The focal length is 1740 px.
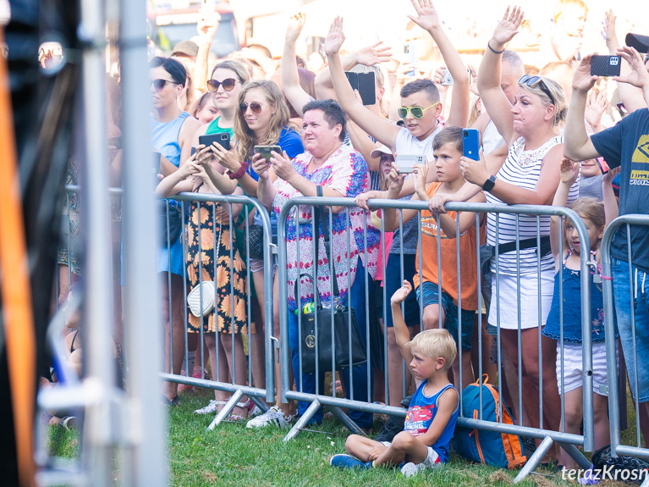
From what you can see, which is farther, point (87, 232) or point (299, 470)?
point (299, 470)

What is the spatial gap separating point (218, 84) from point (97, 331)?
10.0m

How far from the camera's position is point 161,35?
2810 centimetres

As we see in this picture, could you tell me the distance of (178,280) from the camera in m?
11.9

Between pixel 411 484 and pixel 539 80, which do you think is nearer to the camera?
pixel 411 484

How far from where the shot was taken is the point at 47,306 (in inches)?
108

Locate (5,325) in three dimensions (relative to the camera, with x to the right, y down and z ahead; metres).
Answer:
(-0.47, 0.12, 2.54)

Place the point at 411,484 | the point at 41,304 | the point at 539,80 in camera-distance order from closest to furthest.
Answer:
the point at 41,304 → the point at 411,484 → the point at 539,80

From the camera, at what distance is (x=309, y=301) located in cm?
1052

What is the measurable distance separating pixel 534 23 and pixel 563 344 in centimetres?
1413

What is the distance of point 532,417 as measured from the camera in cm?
953

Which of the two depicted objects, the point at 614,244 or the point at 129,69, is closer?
the point at 129,69

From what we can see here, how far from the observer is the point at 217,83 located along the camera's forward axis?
1271cm

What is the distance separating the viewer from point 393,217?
10.0 m

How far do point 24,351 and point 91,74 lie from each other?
474mm

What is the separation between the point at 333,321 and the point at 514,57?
2.93 meters

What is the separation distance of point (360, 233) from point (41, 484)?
25.6 feet

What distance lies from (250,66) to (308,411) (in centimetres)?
659

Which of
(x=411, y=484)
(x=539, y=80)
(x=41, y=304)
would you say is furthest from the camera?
(x=539, y=80)

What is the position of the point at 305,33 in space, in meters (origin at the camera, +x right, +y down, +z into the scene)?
(-0.33, -3.70, 30.62)

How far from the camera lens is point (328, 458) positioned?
9.33m

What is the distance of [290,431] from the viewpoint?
10.2m

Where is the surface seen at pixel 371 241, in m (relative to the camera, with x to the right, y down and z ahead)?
(0.28, -0.01, 10.52)
